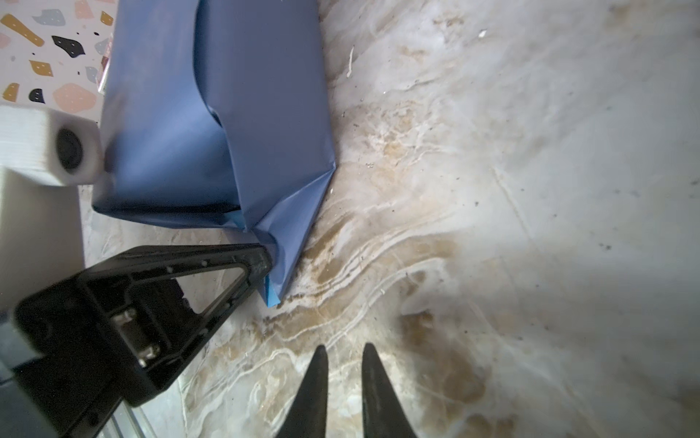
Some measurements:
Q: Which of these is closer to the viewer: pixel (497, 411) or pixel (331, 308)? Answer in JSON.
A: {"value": "pixel (497, 411)"}
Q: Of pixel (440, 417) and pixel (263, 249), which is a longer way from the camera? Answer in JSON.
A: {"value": "pixel (263, 249)"}
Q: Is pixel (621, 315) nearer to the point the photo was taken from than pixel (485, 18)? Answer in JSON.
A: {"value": true}
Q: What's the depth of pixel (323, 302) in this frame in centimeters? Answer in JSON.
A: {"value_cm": 14.1}
